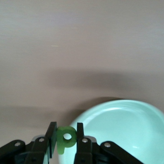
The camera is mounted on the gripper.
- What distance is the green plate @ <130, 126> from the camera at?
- The camera is 0.244 m from the green plate @ <130, 126>.
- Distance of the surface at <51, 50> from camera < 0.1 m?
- No.
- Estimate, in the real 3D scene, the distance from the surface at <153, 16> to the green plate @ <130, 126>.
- My estimate is 0.189 m.
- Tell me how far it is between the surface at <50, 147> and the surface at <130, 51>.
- Approximately 0.184 m.
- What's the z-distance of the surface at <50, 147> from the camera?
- It's roughly 0.123 m from the lens.
